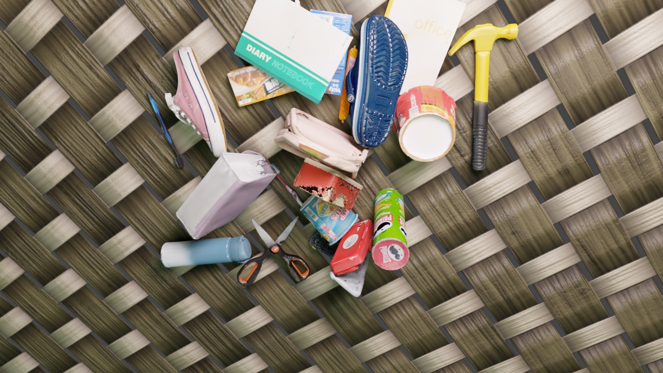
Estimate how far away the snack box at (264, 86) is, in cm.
100.8
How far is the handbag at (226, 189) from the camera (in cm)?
106.7
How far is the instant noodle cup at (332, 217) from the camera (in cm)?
109.6
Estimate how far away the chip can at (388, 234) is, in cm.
100.5
